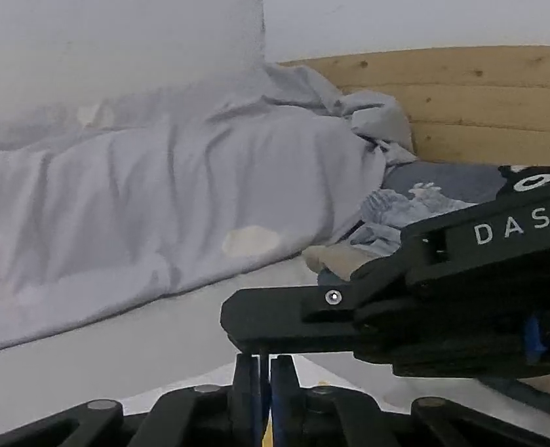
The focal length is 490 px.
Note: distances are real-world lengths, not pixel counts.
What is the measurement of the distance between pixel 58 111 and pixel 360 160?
0.709 meters

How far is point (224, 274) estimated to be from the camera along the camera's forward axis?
0.720 metres

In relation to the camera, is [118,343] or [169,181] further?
[169,181]

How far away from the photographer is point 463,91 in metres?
1.102

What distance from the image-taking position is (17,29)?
111.8 centimetres

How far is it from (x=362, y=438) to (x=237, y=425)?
0.030 meters

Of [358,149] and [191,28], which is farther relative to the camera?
[191,28]

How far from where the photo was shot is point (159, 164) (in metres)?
0.899

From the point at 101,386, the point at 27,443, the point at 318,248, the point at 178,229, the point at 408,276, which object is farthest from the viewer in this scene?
the point at 178,229

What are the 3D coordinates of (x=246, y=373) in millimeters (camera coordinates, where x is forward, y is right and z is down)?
(120, -7, 38)

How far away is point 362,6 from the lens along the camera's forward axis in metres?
1.320

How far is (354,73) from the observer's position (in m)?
1.337

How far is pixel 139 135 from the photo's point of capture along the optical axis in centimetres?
97.2

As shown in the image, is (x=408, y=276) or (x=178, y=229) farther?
(x=178, y=229)

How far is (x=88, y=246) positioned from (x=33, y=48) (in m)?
0.755

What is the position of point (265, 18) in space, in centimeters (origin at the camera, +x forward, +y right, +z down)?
(162.6, -3.1, -72.3)

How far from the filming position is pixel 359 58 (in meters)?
1.316

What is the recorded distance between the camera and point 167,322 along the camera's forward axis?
1.836 feet

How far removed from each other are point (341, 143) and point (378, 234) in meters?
0.509

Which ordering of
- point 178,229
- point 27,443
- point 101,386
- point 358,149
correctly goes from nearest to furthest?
1. point 27,443
2. point 101,386
3. point 178,229
4. point 358,149

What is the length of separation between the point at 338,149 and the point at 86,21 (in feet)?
2.702

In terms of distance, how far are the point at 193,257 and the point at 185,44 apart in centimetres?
93.6

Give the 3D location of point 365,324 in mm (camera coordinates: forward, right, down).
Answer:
(138, 26, 29)
